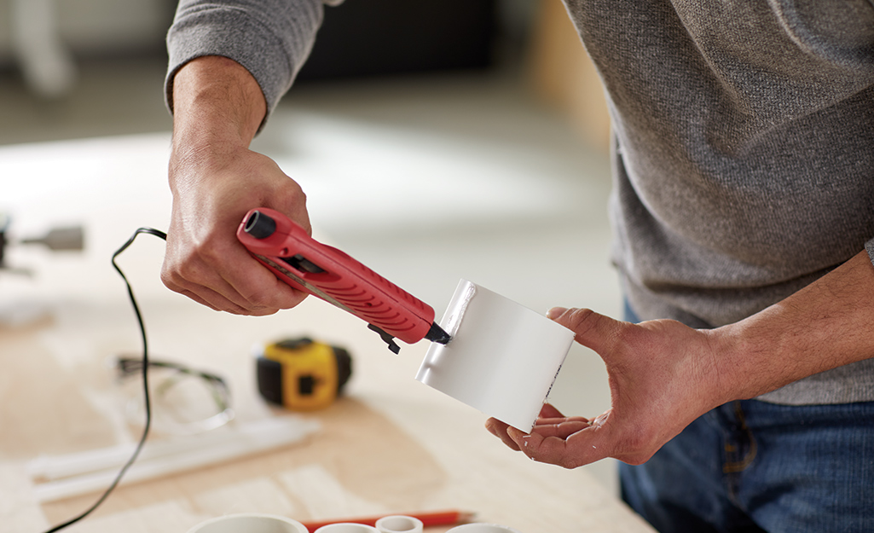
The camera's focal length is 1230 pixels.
In this image, is the tape measure @ (303, 373) narrower than 6 inches?

Yes

From the camera, how far is the tape measure @ (303, 373) in inches?

43.3 inches

